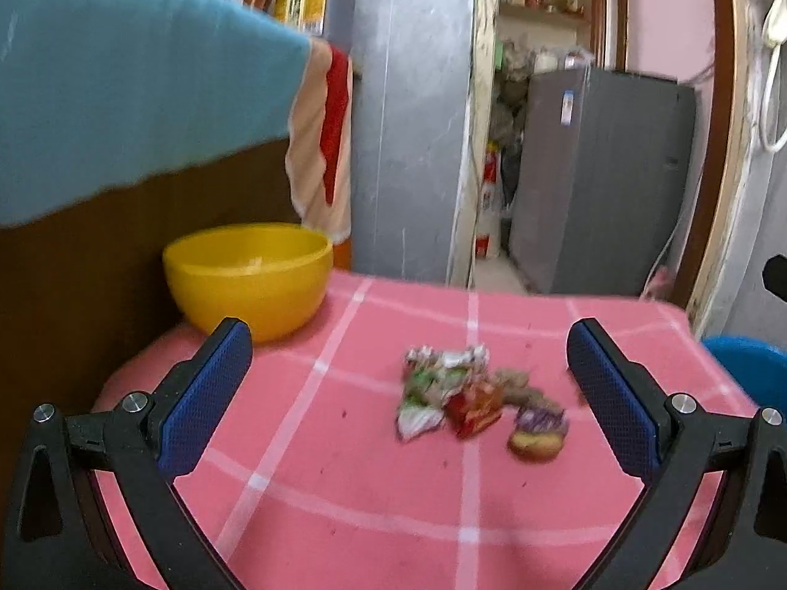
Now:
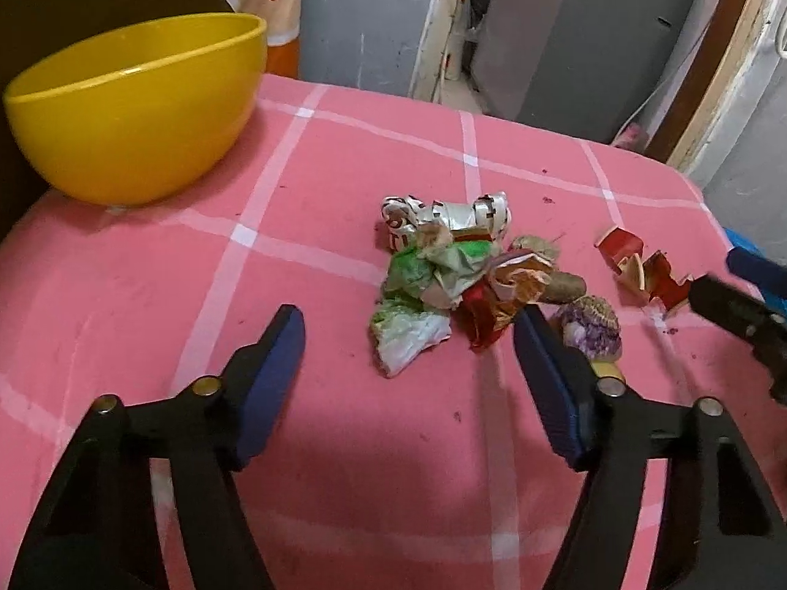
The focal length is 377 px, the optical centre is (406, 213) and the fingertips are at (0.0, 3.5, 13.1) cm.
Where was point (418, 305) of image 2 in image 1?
[422, 403]
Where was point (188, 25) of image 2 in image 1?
[277, 236]
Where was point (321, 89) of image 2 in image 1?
[369, 280]
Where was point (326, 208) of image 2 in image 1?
[372, 355]
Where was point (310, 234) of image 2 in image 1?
[361, 368]
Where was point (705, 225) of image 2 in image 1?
[673, 340]
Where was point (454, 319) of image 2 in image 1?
[445, 412]
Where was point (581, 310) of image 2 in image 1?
[533, 406]
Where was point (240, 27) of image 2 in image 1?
[314, 244]
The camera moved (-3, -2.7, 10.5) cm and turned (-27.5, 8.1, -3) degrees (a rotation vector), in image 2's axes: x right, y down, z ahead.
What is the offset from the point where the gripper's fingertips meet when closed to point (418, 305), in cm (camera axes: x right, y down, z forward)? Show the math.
Match in image 1: (422, 403)
Lens distortion: too large to triangulate
Depth ≈ 13.0 cm
Right of the camera = (x - centre x) × depth / focal length = (418 - 406) × 13.0 / 377 = 0.4 cm
Down from the camera = (y - centre y) × depth / focal length = (305 - 213) × 13.0 / 377 = 3.2 cm
Offset = (right, down, depth) - fingertips = (0.4, 3.2, 13.0) - (0.0, 3.5, 13.1) = (0.4, -0.3, -0.1) cm
Between the fingers? yes
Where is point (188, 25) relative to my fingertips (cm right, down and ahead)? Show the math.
Match in image 1: (277, 236)
Lens distortion: too large to triangulate
Depth ≈ 18.2 cm
Right of the camera ≈ -13.4 cm
Down from the camera ≈ -11.6 cm
Offset = (right, down, depth) - fingertips = (-13.4, -11.6, 18.2) - (0.0, 3.5, 13.1) = (-13.4, -15.1, 5.1) cm
Between the fingers? no
